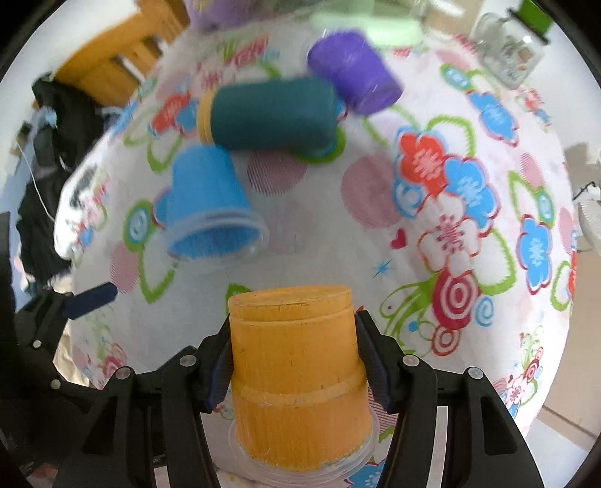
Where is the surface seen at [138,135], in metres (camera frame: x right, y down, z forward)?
(-0.219, -0.165, 0.227)

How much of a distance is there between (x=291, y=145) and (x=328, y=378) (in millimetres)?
164

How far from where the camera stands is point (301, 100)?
5.57 inches

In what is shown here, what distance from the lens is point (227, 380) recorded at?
0.080 m

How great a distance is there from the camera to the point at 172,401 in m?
0.052

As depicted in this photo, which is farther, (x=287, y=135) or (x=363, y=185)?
(x=363, y=185)

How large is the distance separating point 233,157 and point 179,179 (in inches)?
2.80

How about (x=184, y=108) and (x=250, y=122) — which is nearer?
(x=250, y=122)

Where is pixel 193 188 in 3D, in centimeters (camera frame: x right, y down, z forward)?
(-6.9, -4.5, 13.5)

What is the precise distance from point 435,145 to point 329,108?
0.377 ft

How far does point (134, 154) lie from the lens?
0.733 feet

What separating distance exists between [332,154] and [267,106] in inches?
2.83

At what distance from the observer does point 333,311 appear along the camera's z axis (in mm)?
83

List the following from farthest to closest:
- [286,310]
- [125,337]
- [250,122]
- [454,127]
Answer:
[125,337] → [454,127] → [250,122] → [286,310]

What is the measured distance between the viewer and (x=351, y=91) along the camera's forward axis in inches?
5.99

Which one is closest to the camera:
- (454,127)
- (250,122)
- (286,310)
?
(286,310)

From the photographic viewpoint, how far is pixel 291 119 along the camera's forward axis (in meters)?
0.148

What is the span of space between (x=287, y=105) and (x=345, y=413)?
18.7 centimetres

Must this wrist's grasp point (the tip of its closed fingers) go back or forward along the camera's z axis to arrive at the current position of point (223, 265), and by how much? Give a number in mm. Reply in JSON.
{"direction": "forward", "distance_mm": 62}

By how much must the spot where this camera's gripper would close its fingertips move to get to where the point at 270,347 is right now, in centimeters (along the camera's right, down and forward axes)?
(-1.1, -0.4, -5.2)

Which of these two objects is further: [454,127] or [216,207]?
[454,127]

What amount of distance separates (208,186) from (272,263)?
8.0 centimetres

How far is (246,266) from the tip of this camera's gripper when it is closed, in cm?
8.0

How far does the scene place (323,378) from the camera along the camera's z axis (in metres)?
0.075

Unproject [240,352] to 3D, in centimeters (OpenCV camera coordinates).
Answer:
(-2.3, 3.8, 8.3)

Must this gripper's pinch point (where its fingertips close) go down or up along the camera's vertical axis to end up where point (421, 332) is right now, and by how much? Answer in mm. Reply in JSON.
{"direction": "down", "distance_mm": 25}

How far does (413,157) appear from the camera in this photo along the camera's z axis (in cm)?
17.8
